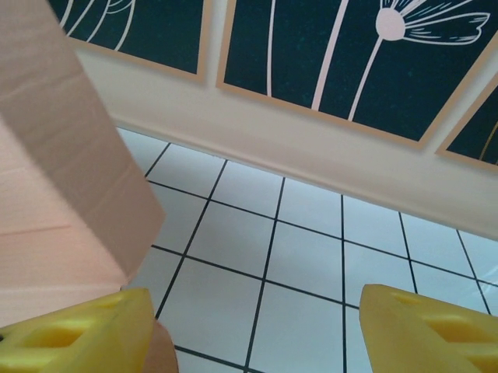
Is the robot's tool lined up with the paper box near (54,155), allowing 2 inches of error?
no
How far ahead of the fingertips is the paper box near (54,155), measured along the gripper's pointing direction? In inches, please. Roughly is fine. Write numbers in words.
one inch
